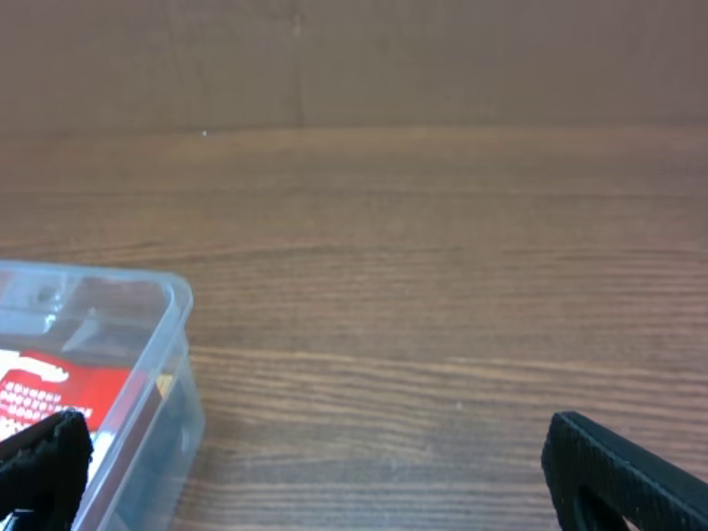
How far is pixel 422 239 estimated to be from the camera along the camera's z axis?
16.30 inches

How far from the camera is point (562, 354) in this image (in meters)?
0.32

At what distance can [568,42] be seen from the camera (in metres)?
0.54

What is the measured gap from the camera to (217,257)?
0.40m

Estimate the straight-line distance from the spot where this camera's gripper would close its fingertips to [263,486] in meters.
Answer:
0.18

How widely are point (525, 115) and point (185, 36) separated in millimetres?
416

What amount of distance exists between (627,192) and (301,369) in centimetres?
35.5

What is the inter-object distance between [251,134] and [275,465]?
1.468 ft

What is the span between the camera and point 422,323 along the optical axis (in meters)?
0.34

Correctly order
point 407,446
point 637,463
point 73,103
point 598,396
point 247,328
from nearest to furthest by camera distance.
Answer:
point 637,463 < point 407,446 < point 598,396 < point 247,328 < point 73,103

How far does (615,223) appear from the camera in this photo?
0.43 meters

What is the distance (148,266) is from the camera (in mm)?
392

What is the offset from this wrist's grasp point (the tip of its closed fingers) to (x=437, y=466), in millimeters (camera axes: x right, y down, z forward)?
(52, 71, 161)

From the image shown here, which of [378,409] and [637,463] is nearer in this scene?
[637,463]

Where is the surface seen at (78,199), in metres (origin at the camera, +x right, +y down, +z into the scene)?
(-0.293, -0.070, 0.483)

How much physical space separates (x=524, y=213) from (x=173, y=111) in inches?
17.49

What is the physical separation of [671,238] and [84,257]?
494 millimetres

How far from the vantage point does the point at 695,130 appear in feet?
1.86

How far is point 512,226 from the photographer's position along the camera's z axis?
16.83 inches

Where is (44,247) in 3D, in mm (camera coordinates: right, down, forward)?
(-286, -17, 416)

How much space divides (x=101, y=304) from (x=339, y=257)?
200 millimetres

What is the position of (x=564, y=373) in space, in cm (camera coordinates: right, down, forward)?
(12.7, 6.6, 30.3)

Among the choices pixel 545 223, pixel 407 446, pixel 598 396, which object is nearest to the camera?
pixel 407 446

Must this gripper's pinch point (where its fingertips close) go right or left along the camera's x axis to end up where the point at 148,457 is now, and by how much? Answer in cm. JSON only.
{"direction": "left", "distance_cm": 8.6}

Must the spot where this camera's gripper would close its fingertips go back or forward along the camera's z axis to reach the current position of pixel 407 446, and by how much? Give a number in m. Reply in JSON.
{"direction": "forward", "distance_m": 0.170}

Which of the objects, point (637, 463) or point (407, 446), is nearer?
point (637, 463)
